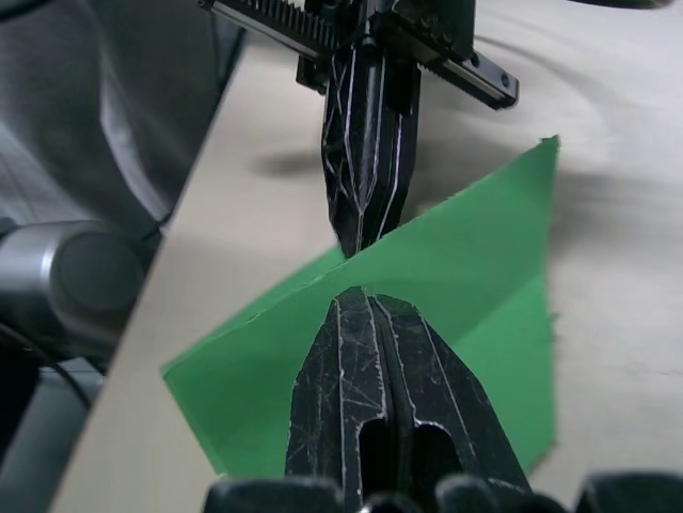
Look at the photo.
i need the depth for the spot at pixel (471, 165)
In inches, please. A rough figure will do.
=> Approximately 7 inches.
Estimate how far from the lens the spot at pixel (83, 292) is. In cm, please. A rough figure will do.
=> I'd estimate 28 centimetres.
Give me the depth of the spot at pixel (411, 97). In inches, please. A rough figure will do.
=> Somewhere near 5 inches.
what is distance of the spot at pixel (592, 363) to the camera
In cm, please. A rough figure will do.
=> Roughly 12 centimetres.
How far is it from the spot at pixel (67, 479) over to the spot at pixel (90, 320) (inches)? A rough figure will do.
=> approx 8 inches
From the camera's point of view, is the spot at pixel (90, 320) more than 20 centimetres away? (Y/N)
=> Y
